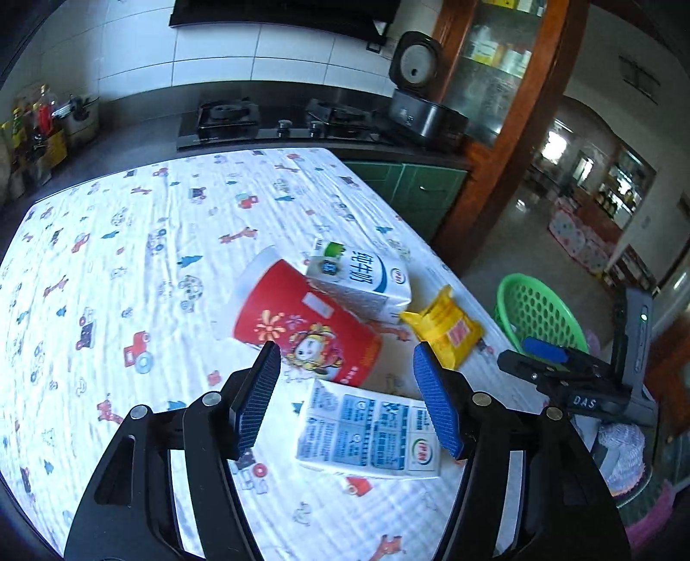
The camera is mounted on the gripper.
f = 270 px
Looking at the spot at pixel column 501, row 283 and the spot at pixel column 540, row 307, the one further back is the spot at pixel column 540, row 307.
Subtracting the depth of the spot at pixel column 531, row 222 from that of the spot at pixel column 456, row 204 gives -1832 mm.
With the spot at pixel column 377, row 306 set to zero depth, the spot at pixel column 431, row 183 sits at 708 mm.
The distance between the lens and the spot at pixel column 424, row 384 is 103 mm.
